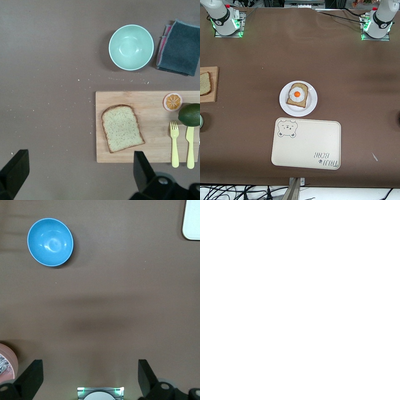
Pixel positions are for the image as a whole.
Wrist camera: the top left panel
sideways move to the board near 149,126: right: 184 mm
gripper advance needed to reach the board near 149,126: 382 mm
